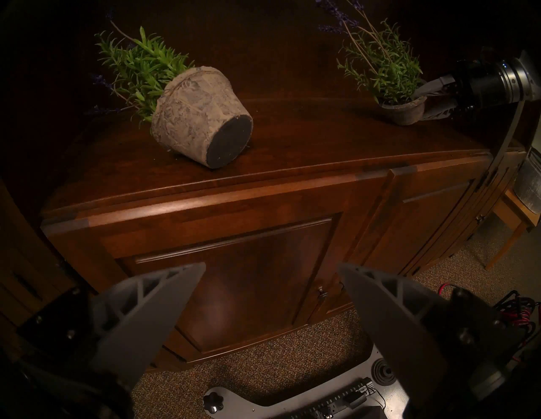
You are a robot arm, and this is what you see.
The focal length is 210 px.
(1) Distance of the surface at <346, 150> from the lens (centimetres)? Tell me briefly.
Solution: About 27.5 cm from the camera.
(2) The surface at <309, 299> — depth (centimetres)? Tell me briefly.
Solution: Estimated at 50.3 cm.
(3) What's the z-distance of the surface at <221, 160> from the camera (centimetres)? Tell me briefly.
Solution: Estimated at 20.8 cm.
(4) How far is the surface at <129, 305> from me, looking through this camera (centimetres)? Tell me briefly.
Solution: Approximately 7.0 cm.
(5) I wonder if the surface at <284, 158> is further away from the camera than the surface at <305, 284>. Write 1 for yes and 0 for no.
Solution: 0
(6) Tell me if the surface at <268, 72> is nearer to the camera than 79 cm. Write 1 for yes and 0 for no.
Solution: 1
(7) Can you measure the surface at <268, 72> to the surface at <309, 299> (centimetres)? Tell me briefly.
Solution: Straight line: 53.0 cm.
